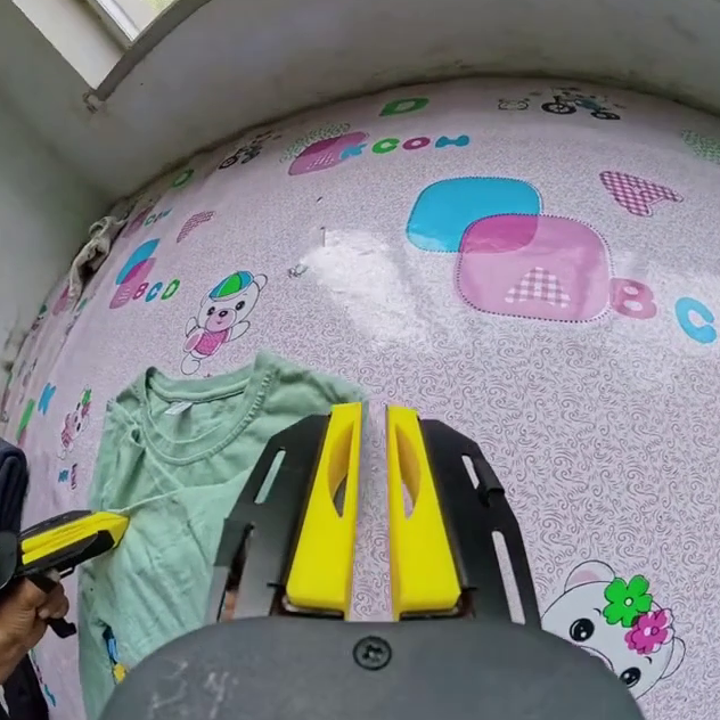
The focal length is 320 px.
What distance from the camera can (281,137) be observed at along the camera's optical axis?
1041 millimetres

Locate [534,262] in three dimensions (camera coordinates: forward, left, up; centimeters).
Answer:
(41.1, -24.4, 14.4)

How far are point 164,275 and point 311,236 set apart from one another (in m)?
0.513

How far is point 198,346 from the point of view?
58.8cm

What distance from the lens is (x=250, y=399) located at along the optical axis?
1.488 feet

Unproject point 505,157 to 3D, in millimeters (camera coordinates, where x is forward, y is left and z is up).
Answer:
(555, -285, 420)

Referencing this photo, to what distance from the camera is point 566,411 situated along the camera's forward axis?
1.002 ft

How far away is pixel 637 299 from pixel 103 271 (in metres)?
1.793

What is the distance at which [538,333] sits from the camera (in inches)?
14.17

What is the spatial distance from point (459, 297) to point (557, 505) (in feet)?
0.934

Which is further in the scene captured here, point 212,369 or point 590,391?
point 212,369

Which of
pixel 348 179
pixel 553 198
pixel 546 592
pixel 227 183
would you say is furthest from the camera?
pixel 227 183

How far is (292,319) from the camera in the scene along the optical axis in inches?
20.31

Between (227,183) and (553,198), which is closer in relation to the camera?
(553,198)

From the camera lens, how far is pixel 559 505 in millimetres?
264

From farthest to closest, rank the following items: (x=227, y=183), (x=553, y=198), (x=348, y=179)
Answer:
(x=227, y=183) → (x=348, y=179) → (x=553, y=198)

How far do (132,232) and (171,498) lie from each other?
1.391 metres

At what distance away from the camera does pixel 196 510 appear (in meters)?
0.400

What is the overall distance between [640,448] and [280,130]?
144.1 cm

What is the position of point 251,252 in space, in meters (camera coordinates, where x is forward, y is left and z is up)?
(0.672, 0.236, 0.238)

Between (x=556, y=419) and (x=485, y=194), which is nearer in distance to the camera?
(x=556, y=419)

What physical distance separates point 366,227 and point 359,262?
92mm

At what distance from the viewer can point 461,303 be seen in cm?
41.8
